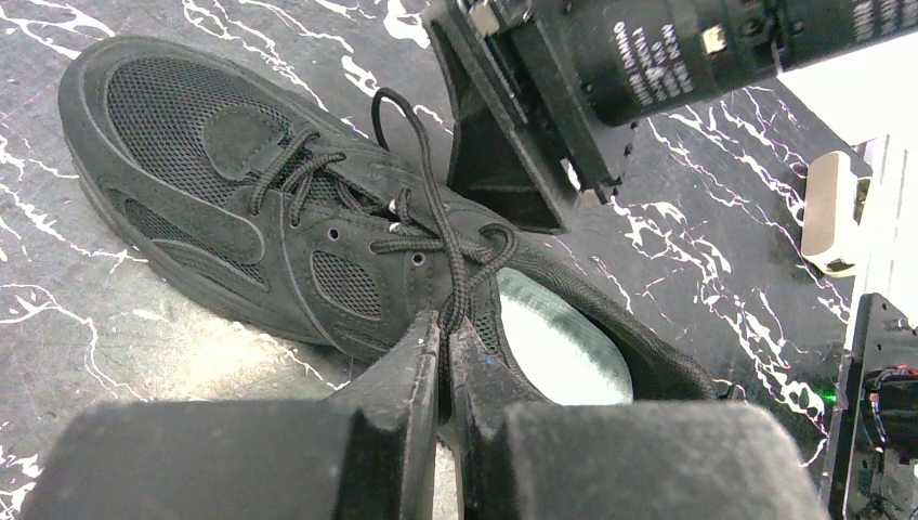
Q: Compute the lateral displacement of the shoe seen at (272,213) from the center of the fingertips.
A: Left by 5.9 cm.
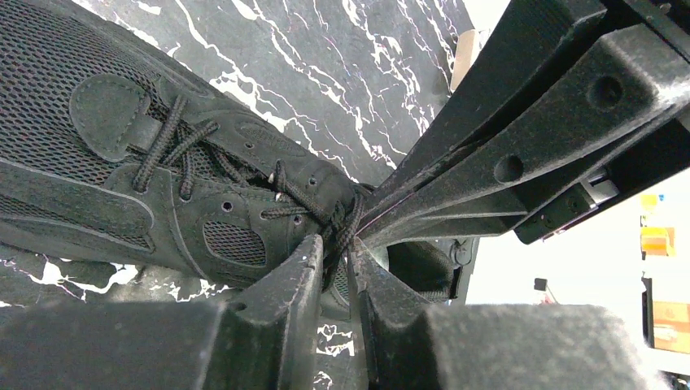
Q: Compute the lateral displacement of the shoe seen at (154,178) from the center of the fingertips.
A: Left by 6.4 cm.
